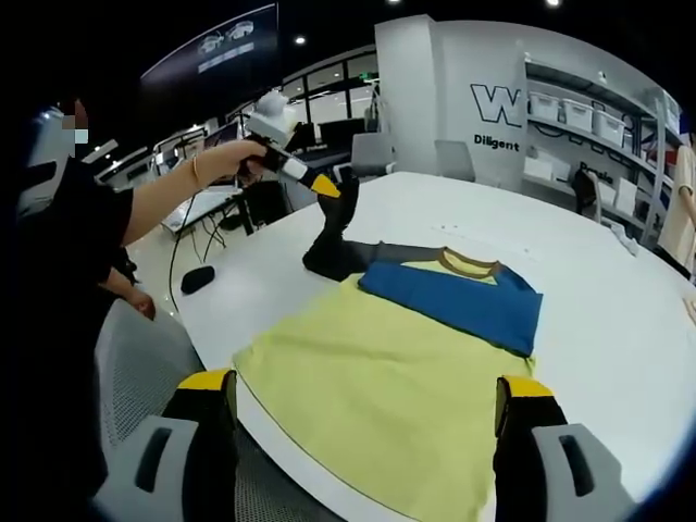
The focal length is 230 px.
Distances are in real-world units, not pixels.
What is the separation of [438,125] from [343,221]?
2.429 metres

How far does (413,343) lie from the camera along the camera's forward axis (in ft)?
0.949

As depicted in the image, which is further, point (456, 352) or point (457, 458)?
point (456, 352)

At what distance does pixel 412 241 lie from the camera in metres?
0.511

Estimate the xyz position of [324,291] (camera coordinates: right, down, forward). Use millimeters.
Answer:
(-64, 34, 394)

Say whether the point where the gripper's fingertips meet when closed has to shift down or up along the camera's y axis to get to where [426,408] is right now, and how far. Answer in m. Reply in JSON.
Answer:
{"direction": "down", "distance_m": 0.094}

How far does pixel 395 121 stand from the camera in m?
2.187

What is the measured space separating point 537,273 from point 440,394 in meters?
0.347

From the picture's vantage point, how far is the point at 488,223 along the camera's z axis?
577 millimetres

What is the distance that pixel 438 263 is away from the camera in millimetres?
430

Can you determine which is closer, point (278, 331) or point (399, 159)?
point (278, 331)

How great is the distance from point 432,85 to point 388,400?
2.715m

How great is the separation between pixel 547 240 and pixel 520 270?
22.6 cm

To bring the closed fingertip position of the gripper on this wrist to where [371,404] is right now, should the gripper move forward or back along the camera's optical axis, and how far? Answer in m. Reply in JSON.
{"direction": "forward", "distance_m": 0.098}

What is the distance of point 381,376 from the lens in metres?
0.254

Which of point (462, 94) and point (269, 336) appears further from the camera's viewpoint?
point (462, 94)

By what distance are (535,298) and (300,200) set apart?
2353mm

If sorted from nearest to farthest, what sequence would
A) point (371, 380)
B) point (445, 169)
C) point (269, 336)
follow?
point (371, 380)
point (269, 336)
point (445, 169)

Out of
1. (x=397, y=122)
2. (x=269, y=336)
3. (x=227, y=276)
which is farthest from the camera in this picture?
(x=397, y=122)

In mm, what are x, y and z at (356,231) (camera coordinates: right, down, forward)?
(-14, -105, 579)

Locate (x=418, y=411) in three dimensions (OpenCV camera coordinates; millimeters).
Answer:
(61, 152, 212)

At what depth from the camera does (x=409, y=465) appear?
6.36 inches

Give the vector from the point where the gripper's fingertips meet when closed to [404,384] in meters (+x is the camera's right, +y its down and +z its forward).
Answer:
(0.038, 0.076, 0.115)

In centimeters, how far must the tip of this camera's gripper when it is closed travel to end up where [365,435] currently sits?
13.3

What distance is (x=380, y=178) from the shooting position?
103.7 cm

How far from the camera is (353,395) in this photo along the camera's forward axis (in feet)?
0.775

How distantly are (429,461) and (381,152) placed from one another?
2.448 metres
